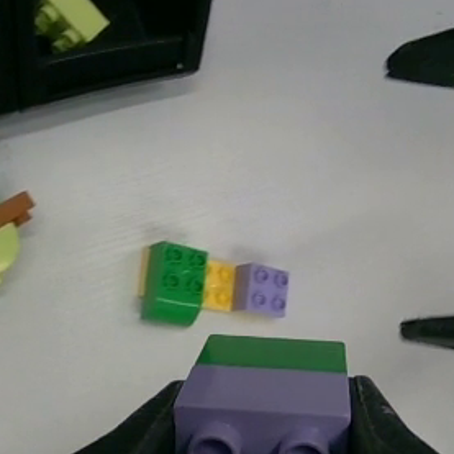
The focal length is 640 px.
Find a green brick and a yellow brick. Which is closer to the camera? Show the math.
Green brick: at (235, 351), depth ≈ 13.8 cm
Yellow brick: at (220, 272), depth ≈ 42.3 cm
Comparison: 13.8 < 42.3
Answer: green brick
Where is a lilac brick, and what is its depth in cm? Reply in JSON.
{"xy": [261, 433], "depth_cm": 11.3}
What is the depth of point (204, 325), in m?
0.425
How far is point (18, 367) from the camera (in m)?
0.353
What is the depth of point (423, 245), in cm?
55.9
